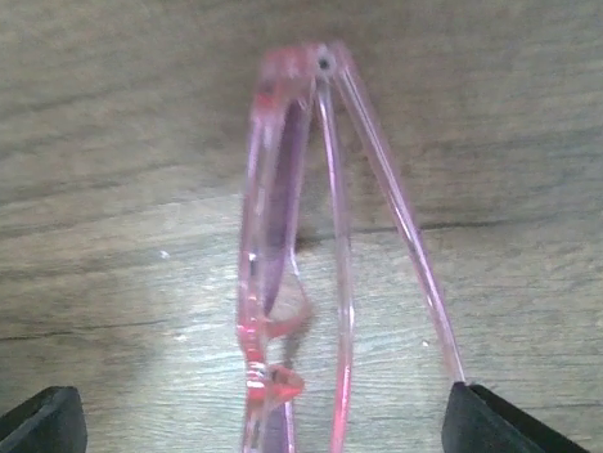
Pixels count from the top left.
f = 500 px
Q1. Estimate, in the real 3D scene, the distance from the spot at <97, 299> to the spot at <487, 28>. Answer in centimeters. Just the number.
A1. 13.2

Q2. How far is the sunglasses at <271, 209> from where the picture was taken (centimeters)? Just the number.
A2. 13.9

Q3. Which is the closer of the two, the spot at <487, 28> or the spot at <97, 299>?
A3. spot at <487, 28>

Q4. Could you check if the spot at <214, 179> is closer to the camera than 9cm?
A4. no

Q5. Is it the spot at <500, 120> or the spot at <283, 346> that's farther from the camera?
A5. spot at <283, 346>

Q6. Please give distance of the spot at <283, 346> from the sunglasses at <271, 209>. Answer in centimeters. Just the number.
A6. 4.3

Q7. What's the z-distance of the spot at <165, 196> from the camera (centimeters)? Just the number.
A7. 14.0

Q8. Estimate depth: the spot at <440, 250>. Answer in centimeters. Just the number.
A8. 13.9

